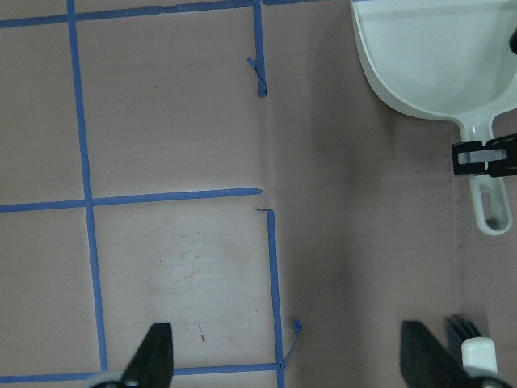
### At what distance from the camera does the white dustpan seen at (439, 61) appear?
0.478 m.

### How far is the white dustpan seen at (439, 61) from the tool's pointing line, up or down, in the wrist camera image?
Up 0.192 m.

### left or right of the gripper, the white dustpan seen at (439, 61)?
Right.

